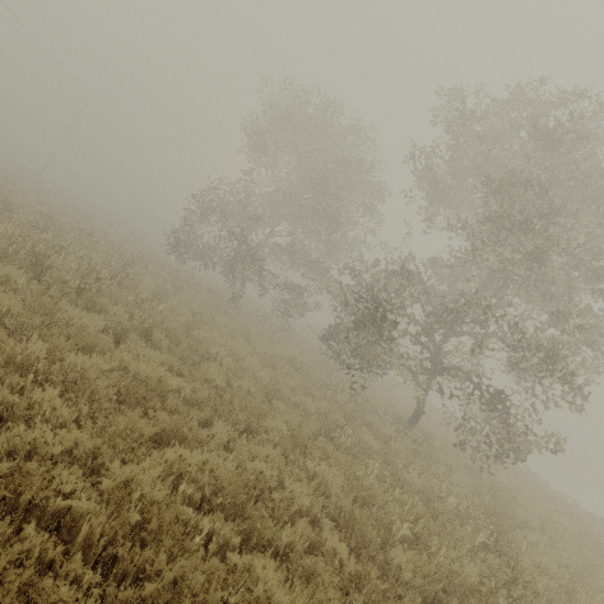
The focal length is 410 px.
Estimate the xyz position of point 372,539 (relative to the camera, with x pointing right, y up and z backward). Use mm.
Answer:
(1002, -3307, -5953)

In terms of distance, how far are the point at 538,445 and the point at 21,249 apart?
14.5m

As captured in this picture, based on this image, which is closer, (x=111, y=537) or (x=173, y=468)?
(x=111, y=537)

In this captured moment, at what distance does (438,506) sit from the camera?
8.56m

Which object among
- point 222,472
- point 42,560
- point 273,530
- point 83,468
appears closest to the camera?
point 42,560

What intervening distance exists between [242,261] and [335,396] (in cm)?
1030

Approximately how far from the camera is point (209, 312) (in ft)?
55.7

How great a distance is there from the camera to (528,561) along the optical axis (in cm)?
843

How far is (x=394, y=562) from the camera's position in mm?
5394

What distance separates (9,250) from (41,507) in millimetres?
7904

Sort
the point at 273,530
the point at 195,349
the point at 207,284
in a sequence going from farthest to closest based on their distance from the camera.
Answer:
the point at 207,284
the point at 195,349
the point at 273,530

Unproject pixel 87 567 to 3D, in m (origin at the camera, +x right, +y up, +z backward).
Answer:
(-1.80, -2.21, -3.64)

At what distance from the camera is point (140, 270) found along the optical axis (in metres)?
17.8

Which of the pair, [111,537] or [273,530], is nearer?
[111,537]

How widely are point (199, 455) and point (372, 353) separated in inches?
309

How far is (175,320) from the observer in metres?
12.3

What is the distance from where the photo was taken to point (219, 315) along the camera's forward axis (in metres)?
17.4

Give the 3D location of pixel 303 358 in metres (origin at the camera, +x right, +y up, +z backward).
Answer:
(0.11, -2.38, -17.82)

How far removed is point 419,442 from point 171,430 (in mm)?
9493

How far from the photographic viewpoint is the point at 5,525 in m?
3.14

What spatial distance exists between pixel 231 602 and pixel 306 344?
66.6 feet

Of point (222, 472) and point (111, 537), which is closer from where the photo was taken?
point (111, 537)

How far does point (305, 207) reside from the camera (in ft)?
72.7
